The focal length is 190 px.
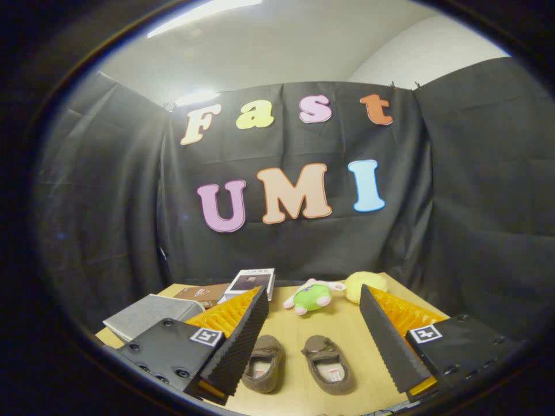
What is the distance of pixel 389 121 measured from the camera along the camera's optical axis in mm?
926

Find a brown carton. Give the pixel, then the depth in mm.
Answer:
(204,293), 689 mm

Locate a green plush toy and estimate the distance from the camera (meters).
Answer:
(311, 295), 0.550 meters

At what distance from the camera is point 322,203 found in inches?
38.71

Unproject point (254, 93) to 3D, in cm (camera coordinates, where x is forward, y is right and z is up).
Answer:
(110.6, -21.7, 92.0)

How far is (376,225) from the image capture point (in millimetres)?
904

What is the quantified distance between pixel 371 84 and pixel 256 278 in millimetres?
1545

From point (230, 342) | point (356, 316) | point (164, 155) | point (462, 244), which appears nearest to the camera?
point (230, 342)

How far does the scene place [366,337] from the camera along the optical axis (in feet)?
1.18

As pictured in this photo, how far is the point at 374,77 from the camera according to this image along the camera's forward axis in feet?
4.47

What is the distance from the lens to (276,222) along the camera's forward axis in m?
1.03

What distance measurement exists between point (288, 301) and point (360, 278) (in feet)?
0.94

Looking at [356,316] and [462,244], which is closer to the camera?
[356,316]

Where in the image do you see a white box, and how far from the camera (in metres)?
(252, 281), 0.703 metres

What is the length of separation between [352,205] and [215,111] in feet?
3.88

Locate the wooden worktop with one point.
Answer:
(348,323)

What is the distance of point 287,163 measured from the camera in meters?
1.03

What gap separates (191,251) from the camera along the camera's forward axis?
1106 mm

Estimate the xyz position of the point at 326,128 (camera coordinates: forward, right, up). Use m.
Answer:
(0.998, 0.262, 0.539)

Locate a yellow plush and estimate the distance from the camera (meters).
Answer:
(362, 278), 0.594 meters

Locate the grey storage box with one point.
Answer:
(145, 318)

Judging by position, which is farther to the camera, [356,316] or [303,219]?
[303,219]

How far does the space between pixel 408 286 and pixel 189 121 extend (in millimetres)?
1977
